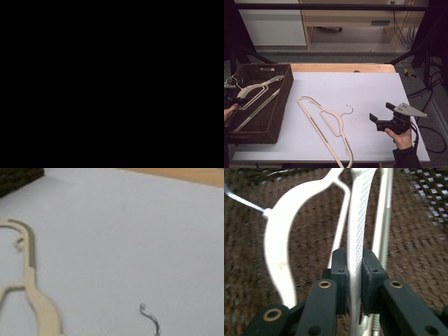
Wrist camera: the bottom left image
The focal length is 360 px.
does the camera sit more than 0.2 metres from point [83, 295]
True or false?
true
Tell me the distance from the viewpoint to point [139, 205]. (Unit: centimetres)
about 46.1 centimetres
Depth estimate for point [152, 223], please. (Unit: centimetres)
about 42.1 centimetres
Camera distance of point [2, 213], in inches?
about 19.5 inches
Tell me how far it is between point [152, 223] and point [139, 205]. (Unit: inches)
about 2.0 inches
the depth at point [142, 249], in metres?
about 0.382 metres
